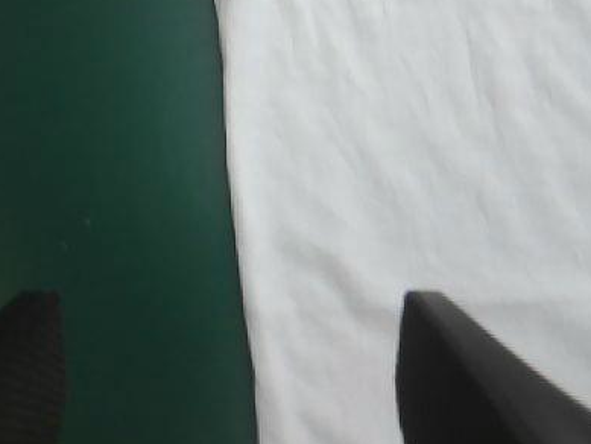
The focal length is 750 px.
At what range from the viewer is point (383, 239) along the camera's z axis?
32.5 centimetres

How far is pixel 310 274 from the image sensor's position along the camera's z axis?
12.68 inches

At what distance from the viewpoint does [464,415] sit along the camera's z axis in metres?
0.097

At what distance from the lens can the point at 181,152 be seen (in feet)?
1.045

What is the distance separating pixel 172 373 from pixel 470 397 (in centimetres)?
23.8

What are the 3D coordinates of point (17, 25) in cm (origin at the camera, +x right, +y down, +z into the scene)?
(-12.1, -8.6, 31.3)

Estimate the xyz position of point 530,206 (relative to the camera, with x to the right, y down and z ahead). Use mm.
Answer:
(99, -7, 330)

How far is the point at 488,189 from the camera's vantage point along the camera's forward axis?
32.9 cm

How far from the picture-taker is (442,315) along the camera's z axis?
0.110 metres

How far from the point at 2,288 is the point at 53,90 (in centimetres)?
8.7

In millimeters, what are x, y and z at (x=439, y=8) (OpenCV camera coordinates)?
(63, -93, 327)

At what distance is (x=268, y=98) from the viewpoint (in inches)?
12.65

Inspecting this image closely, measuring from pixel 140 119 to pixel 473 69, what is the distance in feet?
0.477

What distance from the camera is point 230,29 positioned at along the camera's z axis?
0.319m

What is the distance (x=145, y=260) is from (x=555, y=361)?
6.87 inches

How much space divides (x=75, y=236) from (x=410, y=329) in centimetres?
22.8

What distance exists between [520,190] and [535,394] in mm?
250

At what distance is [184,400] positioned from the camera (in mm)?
318
